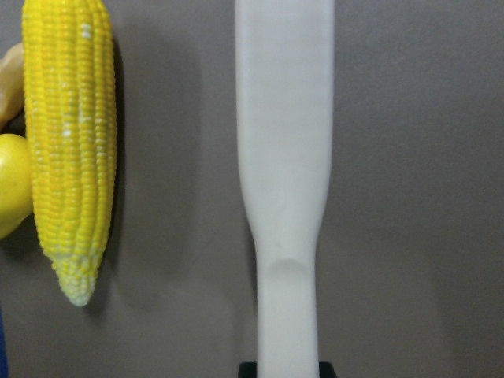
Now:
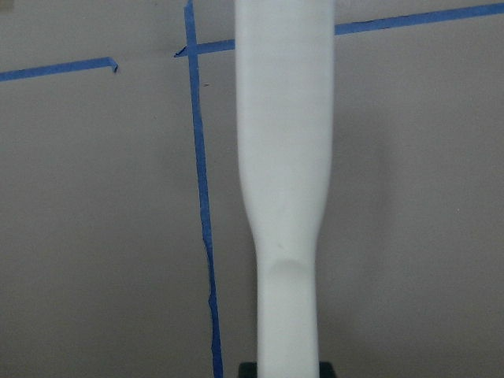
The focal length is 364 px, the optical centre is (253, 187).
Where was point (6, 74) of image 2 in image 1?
out of view
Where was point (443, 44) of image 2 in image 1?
out of view
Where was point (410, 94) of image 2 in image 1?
out of view
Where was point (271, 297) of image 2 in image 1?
moved
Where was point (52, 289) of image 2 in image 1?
hidden
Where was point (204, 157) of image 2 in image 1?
out of view
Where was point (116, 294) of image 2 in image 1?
[427, 256]
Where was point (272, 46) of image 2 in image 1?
moved
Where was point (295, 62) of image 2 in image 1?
moved
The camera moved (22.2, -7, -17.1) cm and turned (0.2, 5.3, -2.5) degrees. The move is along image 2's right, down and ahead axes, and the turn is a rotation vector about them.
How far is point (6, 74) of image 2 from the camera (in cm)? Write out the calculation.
Same point in image 1: out of view, so can't triangulate
Estimated depth ≈ 39.7 cm
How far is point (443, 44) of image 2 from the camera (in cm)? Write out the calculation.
Same point in image 1: out of view, so can't triangulate
Estimated depth ≈ 34.7 cm
